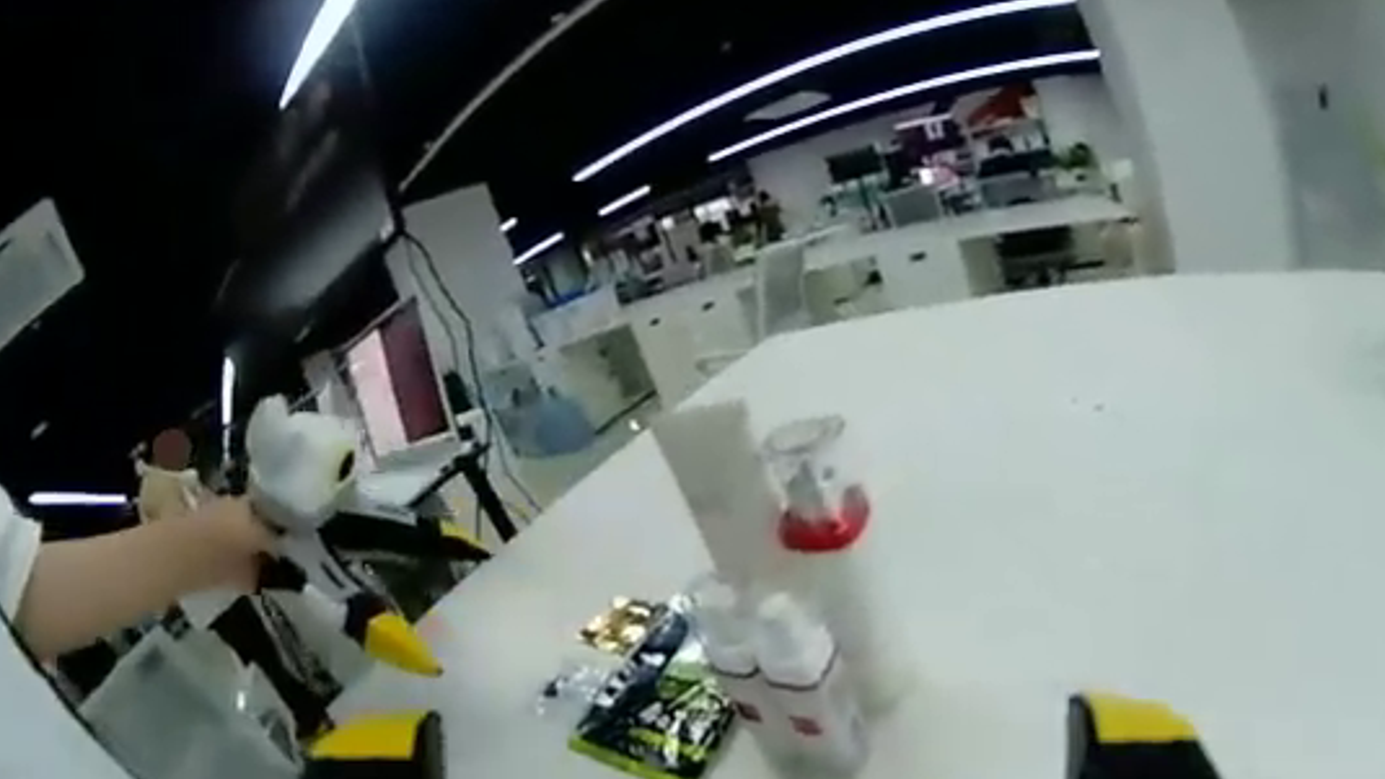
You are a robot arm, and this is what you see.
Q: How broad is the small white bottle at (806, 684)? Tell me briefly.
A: In reality, the small white bottle at (806, 684) is 3.1 cm wide.
